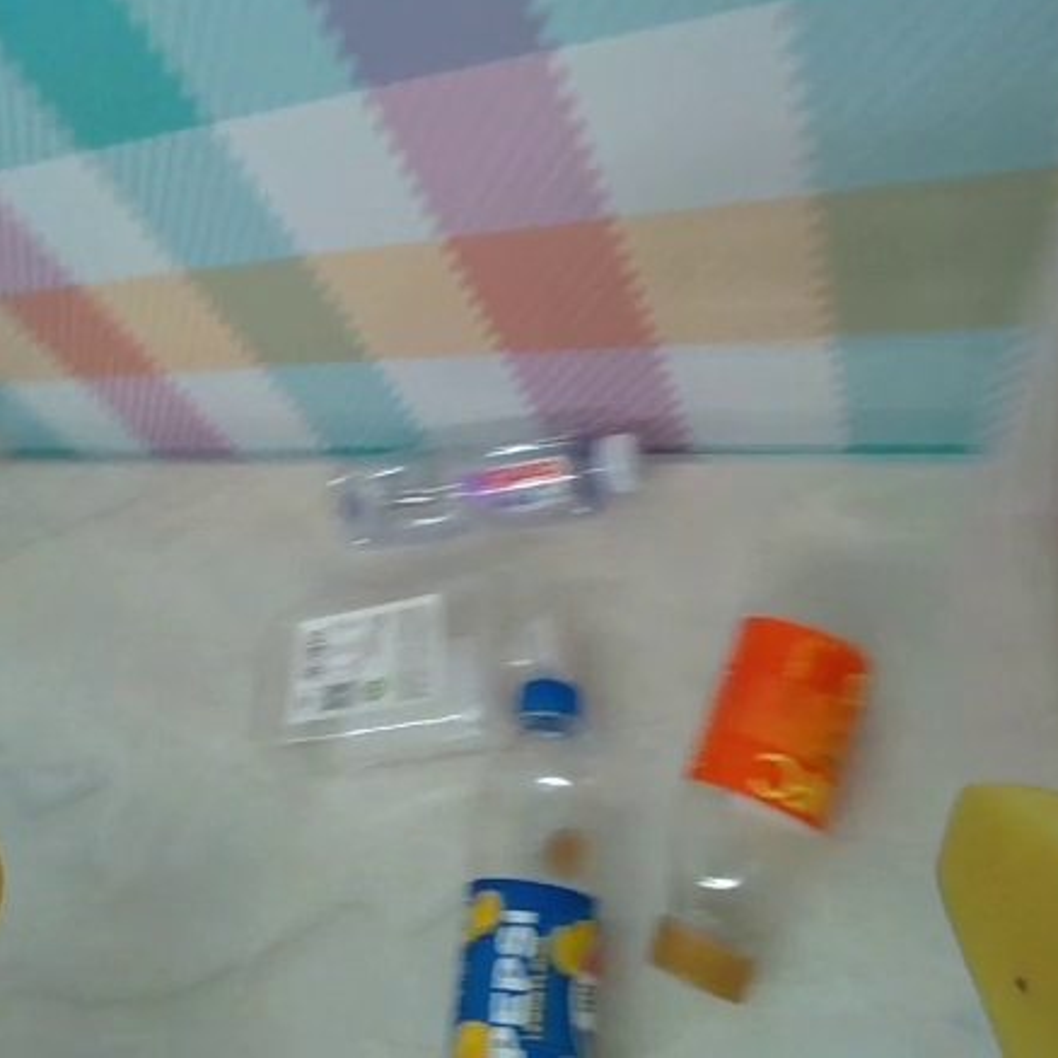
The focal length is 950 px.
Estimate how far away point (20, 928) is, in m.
0.545
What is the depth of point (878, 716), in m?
0.427
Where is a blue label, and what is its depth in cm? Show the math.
Location: (535, 950)
Endpoints: (463, 966), (597, 978)
Size in the image = sqrt((597 - 463)**2 + (978 - 966)**2) = 135 px
True size ~ 5.4 cm
Distance = focal length * true size / size in the image = 950 * 5.4 / 135 = 38.0 cm
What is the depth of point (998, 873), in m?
0.084
